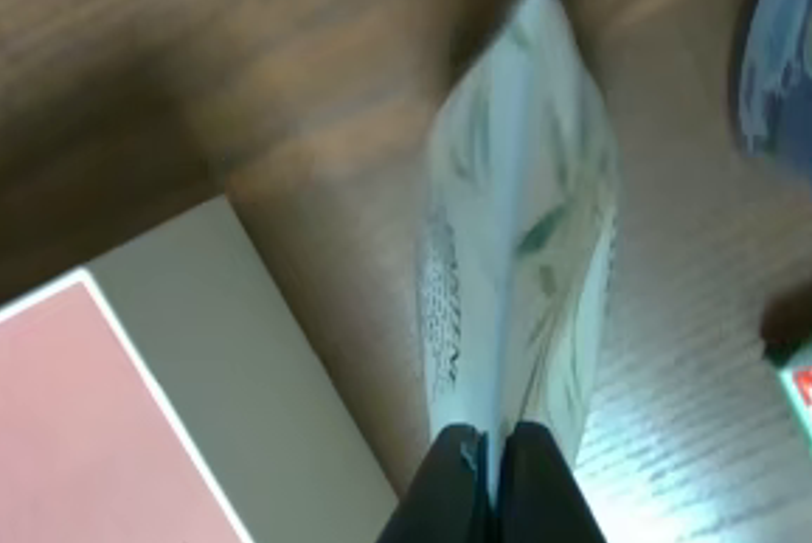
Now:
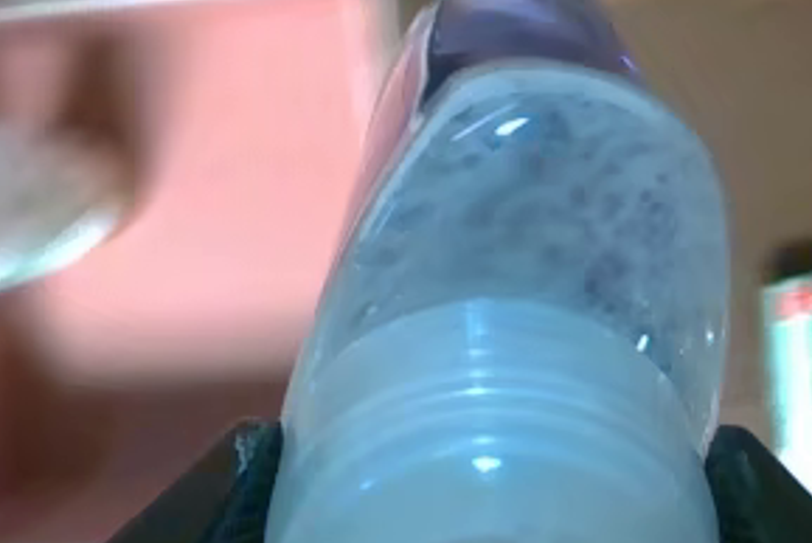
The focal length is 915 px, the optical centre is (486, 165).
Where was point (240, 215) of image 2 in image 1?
[137, 510]
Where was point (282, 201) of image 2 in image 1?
[176, 476]
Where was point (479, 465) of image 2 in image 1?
out of view
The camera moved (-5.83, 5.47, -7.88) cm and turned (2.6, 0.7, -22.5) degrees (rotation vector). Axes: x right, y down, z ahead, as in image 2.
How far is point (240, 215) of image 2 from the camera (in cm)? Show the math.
Same point in image 1: (137, 510)
Lens distortion: small
With the camera's turn undone = (137, 510) rotated by (-2.6, -0.7, 22.5) degrees = (3, 393)
Parallax in x = 3 - 240 = -237 px
Pixels from centre = 3 - 486 = -483 px
Depth = (focal length * move right - pixels from centre * move ahead) / parallax = (915 * (-5.83) - (-483) * (-7.88)) / (-237) = (-5334.45 - 3806.04) / (-237) = -9140.49 / (-237) = 38.6 cm
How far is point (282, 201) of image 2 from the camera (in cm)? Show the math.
Same point in image 1: (176, 476)
Lens distortion: small
With the camera's turn undone = (176, 476) rotated by (-2.6, -0.7, 22.5) degrees = (54, 375)
Parallax in x = 54 - 282 = -228 px
Pixels from centre = 54 - 486 = -432 px
Depth = (focal length * move right - pixels from centre * move ahead) / parallax = (915 * (-5.83) - (-432) * (-7.88)) / (-228) = (-5334.45 - 3404.16) / (-228) = -8738.61 / (-228) = 38.3 cm
